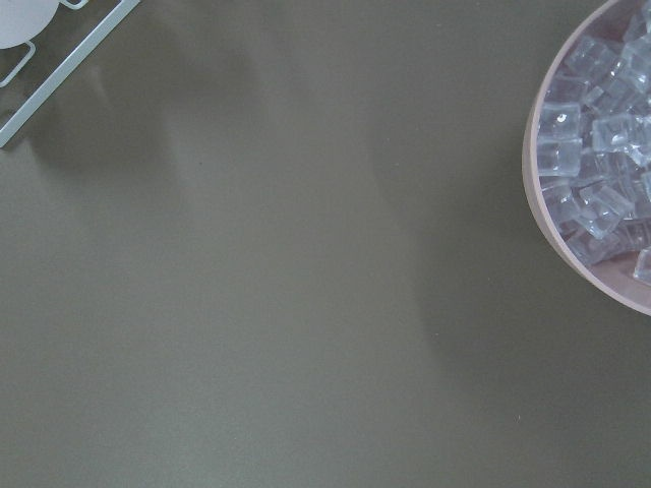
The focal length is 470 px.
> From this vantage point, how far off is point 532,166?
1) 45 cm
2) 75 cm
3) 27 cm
3) 27 cm
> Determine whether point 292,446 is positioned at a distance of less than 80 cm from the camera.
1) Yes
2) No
1) Yes
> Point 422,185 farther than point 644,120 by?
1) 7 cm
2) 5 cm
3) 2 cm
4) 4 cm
1) 7 cm
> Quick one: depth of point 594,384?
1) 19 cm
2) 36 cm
2) 36 cm
